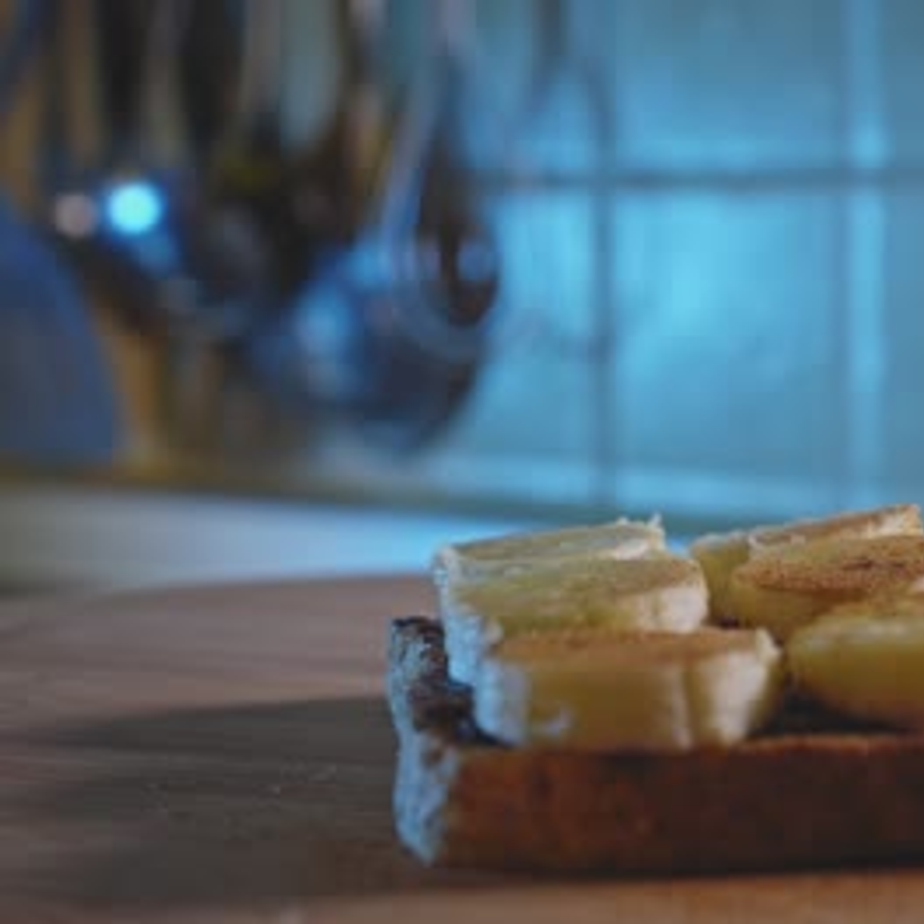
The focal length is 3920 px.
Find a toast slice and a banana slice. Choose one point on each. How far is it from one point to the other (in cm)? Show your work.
Toast slice: pixel (873, 785), depth ≈ 41.7 cm
Banana slice: pixel (628, 691), depth ≈ 41.0 cm
Offset in the image plane ≈ 2.8 cm
Depth offset = 41.7 − 41.0 = 0.7 cm
Straight-line distance = √(offset in the image plane² + depth offset²) = √(2.8² + 0.7²) = 2.9 cm
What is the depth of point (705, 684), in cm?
41.3
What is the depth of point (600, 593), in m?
0.436
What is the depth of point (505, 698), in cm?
41.7
